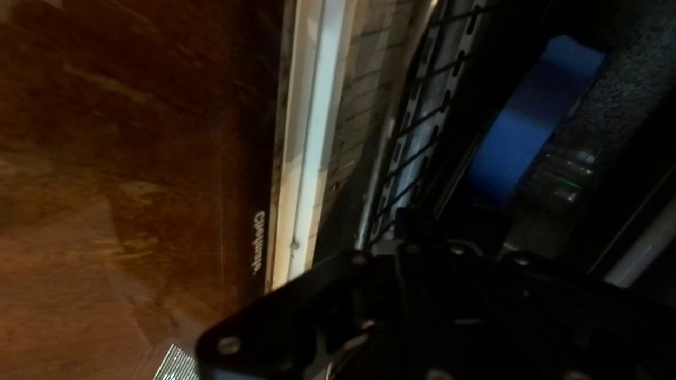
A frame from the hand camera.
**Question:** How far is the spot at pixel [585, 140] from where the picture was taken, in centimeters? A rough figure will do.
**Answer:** 23 centimeters.

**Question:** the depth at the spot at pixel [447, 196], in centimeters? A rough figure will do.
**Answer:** 22 centimeters.

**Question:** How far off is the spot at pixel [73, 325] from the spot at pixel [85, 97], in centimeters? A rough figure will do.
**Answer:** 9 centimeters.

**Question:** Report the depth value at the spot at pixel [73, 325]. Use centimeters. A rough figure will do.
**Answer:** 15 centimeters.

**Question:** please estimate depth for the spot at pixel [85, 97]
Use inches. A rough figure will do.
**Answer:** 4 inches.

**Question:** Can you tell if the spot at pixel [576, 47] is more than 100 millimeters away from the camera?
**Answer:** Yes.

